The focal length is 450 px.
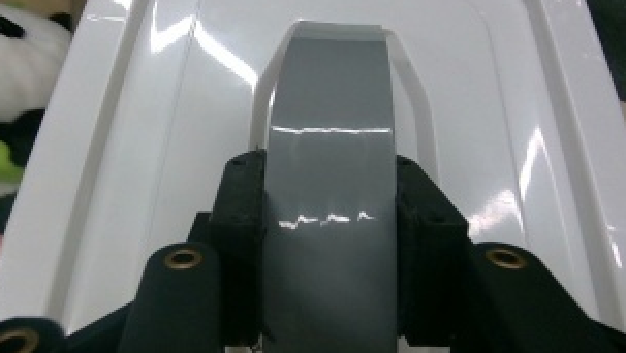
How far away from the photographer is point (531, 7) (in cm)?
16.4

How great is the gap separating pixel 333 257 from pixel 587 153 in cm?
8.6

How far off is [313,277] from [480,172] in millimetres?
77

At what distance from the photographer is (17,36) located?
0.789ft

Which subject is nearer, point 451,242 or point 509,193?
point 451,242

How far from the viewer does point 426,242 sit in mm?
73

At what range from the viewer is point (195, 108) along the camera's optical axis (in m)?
0.139

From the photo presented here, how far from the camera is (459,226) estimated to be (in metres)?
0.073

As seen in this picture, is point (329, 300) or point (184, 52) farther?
point (184, 52)

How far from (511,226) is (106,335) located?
10.4 centimetres

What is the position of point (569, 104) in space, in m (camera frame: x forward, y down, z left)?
(0.135, -0.021, -0.074)

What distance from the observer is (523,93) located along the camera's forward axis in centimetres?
15.0

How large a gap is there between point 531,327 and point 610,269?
0.201 ft

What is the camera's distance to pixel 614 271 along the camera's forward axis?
10.5cm

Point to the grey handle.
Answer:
[327,116]

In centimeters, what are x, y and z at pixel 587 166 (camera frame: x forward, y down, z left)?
(12.2, -0.3, -7.1)

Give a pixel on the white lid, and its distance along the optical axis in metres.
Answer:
[503,116], 0.145 metres

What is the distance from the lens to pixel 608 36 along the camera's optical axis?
53.74 inches

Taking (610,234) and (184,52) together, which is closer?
(610,234)
